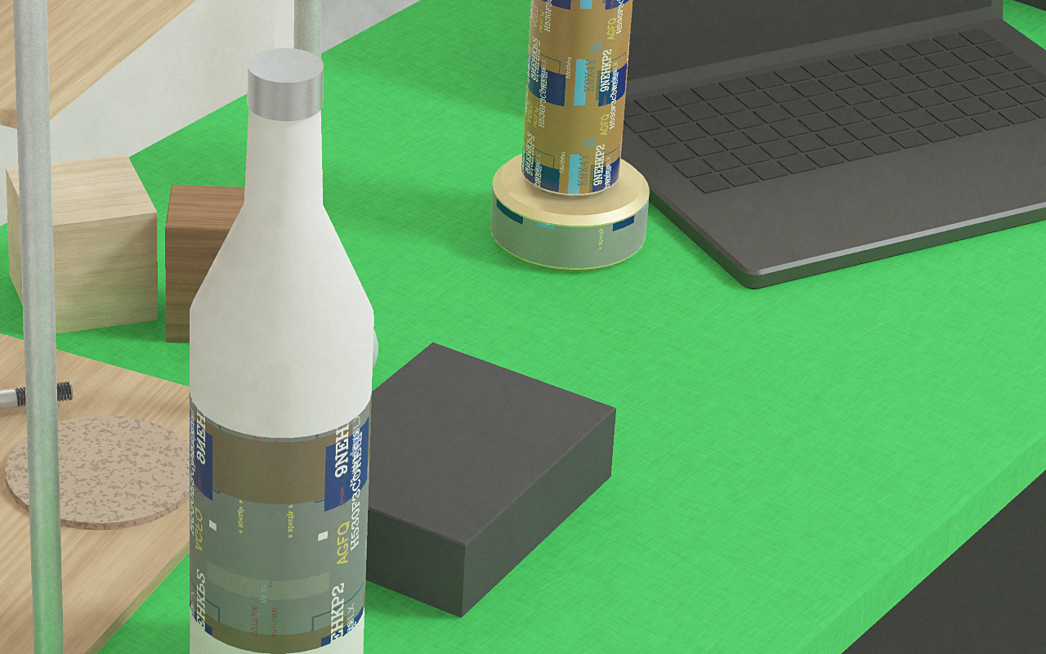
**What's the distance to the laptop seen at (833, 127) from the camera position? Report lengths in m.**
1.91

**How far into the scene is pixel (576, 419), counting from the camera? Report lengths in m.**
1.58

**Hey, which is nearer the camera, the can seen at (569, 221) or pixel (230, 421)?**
pixel (230, 421)

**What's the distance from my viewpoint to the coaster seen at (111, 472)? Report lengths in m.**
1.57

